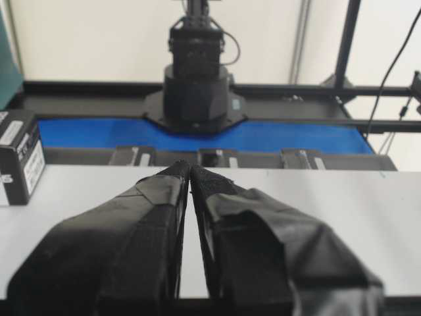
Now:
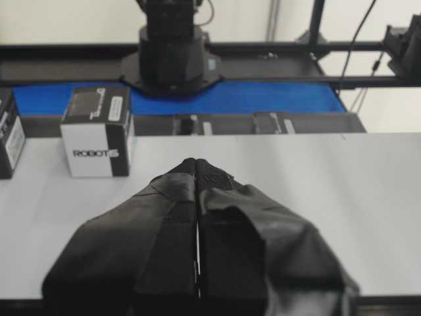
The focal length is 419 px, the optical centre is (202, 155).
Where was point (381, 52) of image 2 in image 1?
[409, 98]
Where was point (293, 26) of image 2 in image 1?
[314, 73]
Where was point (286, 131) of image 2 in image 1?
[317, 168]
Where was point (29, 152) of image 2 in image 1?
[49, 178]
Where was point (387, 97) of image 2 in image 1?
[411, 146]
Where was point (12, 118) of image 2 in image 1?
[33, 141]
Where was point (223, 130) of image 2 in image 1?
[249, 165]
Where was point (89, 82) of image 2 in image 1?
[112, 118]
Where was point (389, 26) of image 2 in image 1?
[416, 72]
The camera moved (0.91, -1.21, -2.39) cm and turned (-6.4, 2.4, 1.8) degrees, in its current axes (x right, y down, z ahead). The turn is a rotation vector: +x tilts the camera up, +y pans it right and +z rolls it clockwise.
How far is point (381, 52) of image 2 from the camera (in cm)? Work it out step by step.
Same point in image 1: (409, 98)
Lens distortion: small
With the camera's turn undone = (409, 98) rotated by (6.4, -2.4, -1.8) degrees = (389, 45)
Shift in x = 389 − 381 = 8 px, too small to triangulate
Depth by eye ≈ 99.7 cm
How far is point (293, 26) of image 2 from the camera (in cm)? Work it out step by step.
Same point in image 1: (314, 73)
Lens distortion: small
With the camera's turn undone = (314, 73) rotated by (6.4, -2.4, -1.8) degrees = (295, 21)
Shift in y = 21 − 26 = -5 px, too small to triangulate
Depth by eye ≈ 178.2 cm
